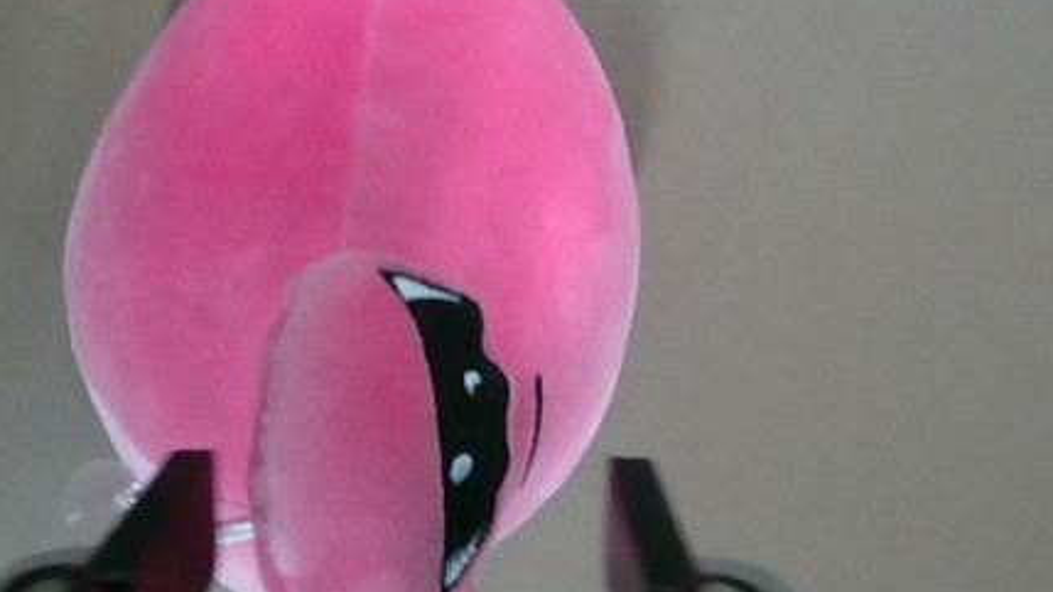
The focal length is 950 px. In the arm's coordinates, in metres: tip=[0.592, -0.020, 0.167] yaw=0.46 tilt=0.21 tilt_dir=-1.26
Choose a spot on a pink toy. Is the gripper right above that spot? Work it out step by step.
Pink toy: at (352, 246)
Going straight down, the gripper lands at: (411, 537)
Offset right in the picture ~ -0.010 m
Offset up in the picture ~ 0.047 m
Picture right, in the arm's axes = (cos(yaw), sin(yaw)) = (cos(0.46), sin(0.46)) = (0.896, 0.444)
Picture up, in the arm's axes = (-sin(yaw), cos(yaw)) = (-0.444, 0.896)
Move = offset right * picture right + offset up * picture up = -0.010 * (0.896, 0.444) + 0.047 * (-0.444, 0.896) = (-0.030, 0.038) m
Goal = tip + move = (0.592, -0.020) + (-0.030, 0.038) = (0.562, 0.018) m
Length of the move = sqrt((-0.030)**2 + 0.038**2) = 0.048 m
Lined up (within 0.02 m)? 0.048 >= 0.02, so no
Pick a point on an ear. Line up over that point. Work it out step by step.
Ear: at (374, 509)
Going straight down, the gripper lands at: (411, 537)
Offset right in the picture ~ -0.002 m
Offset up in the picture ~ 0.023 m
Picture right, in the arm's axes = (cos(yaw), sin(yaw)) = (cos(0.46), sin(0.46)) = (0.896, 0.444)
Picture up, in the arm's axes = (-sin(yaw), cos(yaw)) = (-0.444, 0.896)
Move = offset right * picture right + offset up * picture up = -0.002 * (0.896, 0.444) + 0.023 * (-0.444, 0.896) = (-0.012, 0.020) m
Goal = tip + move = (0.592, -0.020) + (-0.012, 0.020) = (0.580, 0.000) m
Length of the move = sqrt((-0.012)**2 + 0.020**2) = 0.023 m
Lined up before the move (within 0.02 m)? 0.023 >= 0.02, so no
